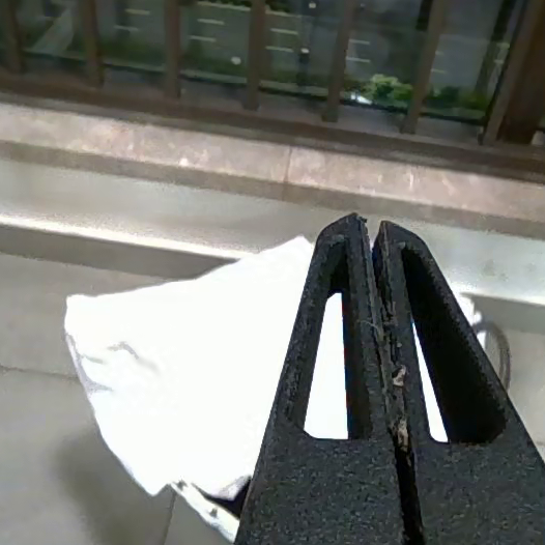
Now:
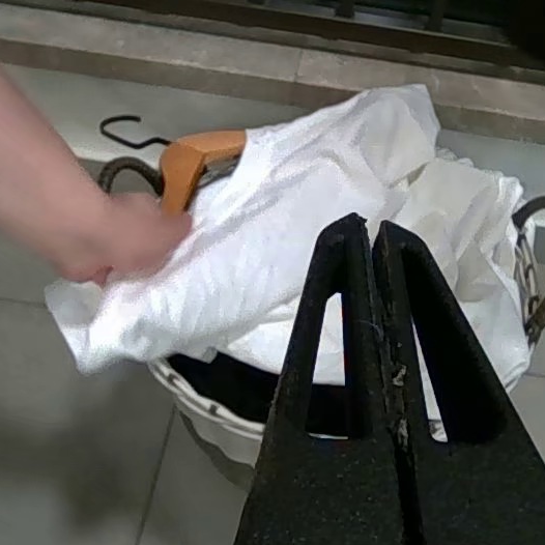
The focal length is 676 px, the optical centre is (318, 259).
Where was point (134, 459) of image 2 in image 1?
[145, 521]
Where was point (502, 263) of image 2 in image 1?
hidden
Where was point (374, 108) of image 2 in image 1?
hidden
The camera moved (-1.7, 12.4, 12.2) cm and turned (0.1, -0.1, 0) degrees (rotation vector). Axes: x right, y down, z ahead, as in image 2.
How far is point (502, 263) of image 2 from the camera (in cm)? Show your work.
Match in image 1: hidden, so can't triangulate
Depth by eye ~ 60.2 cm
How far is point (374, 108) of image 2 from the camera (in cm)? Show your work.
Match in image 1: hidden, so can't triangulate
Depth by eye ~ 66.5 cm
